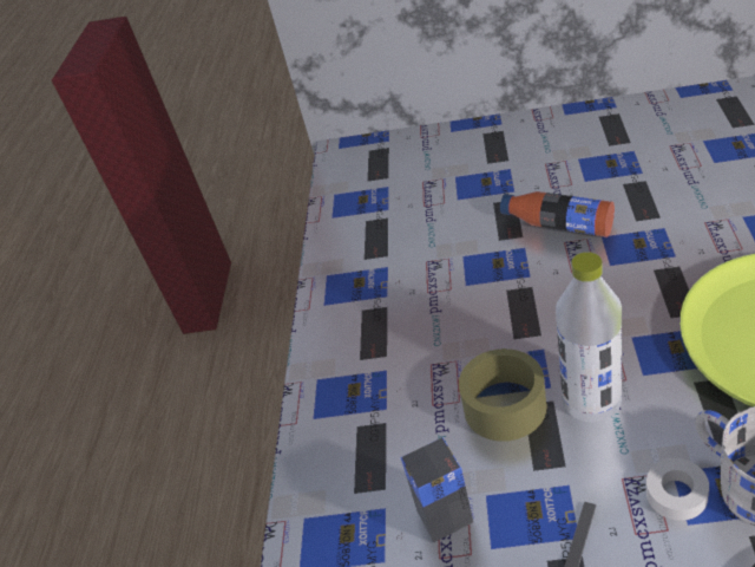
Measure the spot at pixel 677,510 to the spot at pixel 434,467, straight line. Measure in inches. 9.7 inches
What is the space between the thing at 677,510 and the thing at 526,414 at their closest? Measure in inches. 5.4 inches
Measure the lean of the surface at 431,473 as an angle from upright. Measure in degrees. 90°
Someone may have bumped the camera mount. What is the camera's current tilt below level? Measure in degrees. 41°
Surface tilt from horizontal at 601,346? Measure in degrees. 90°
